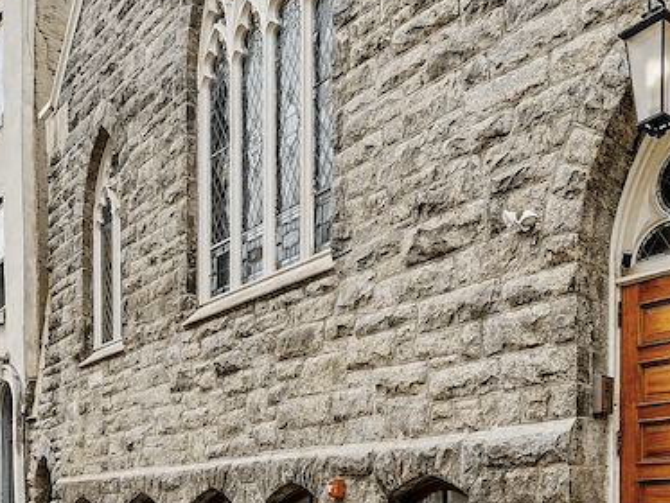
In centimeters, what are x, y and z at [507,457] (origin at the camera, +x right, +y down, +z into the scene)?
(106, 126, 656)

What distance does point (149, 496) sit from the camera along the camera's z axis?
11.8 metres

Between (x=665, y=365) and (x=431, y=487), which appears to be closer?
(x=665, y=365)

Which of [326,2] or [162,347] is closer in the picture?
[326,2]

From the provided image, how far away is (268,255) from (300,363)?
5.02 feet

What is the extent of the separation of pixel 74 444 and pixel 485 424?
337 inches

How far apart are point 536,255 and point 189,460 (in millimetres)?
5689

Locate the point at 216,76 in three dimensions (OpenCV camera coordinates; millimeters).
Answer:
(-1241, -1871, 11792)

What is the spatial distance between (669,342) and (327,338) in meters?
3.47

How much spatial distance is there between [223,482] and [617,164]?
552 centimetres

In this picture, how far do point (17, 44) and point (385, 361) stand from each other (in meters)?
11.6

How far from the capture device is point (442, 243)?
7.46 metres

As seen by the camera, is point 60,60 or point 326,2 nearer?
point 326,2

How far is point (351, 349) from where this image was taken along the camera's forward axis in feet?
27.8

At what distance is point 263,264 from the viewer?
34.5 ft

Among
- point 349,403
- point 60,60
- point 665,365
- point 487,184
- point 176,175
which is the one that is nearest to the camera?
point 665,365

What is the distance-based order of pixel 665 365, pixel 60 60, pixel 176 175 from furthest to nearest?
pixel 60 60 → pixel 176 175 → pixel 665 365

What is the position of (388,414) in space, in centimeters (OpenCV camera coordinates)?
(40, 119, 791)

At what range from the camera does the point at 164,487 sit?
1143 cm

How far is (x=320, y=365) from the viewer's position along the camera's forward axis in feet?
29.2

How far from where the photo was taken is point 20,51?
57.0ft

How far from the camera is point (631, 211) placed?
6317 millimetres

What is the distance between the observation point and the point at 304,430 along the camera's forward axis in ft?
29.7
